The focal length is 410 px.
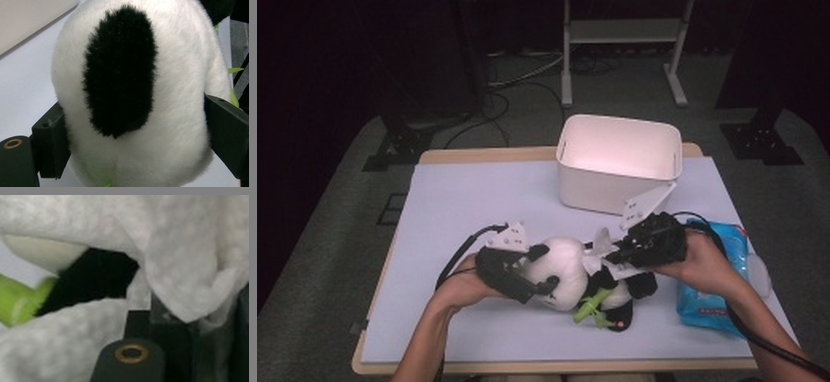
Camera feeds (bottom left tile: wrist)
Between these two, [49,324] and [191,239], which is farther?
[49,324]

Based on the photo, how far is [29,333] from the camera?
10.1cm

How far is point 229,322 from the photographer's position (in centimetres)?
8.8

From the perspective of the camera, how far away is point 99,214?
95 mm

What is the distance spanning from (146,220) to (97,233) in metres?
0.01

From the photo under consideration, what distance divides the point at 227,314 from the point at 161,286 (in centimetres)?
1.8

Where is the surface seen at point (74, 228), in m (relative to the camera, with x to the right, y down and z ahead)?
(-0.012, -0.015, 0.099)

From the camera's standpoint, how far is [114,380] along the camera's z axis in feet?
0.22

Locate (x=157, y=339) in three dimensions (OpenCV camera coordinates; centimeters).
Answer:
(0.6, 1.0, 7.9)

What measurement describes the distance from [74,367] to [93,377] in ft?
0.10

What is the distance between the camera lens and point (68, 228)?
0.10m

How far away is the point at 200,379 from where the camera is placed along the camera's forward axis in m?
0.09

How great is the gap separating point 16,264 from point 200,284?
0.667 ft

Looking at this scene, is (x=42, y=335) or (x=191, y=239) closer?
(x=191, y=239)

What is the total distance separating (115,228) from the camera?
9.4 cm

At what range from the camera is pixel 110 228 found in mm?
94

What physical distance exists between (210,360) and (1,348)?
48 millimetres

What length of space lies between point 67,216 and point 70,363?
34 mm

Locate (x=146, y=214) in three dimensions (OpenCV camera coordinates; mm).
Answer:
(5, -16, 87)

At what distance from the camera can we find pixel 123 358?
72 mm
